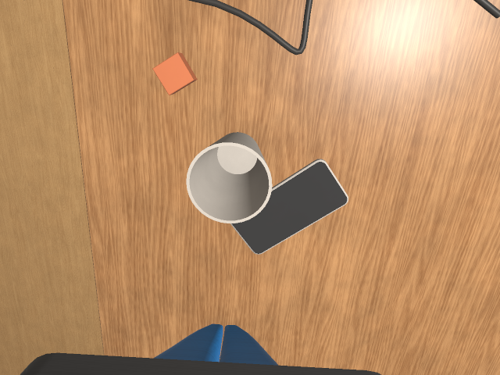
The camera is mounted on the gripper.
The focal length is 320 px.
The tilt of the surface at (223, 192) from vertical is 6°.
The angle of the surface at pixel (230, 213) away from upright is 6°.
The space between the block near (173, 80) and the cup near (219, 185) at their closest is 7.1 centimetres.
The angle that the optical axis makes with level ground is 70°.
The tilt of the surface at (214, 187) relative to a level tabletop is 84°.
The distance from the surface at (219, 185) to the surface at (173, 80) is 13.0 centimetres.
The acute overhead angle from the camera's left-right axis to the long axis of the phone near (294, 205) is 35°.
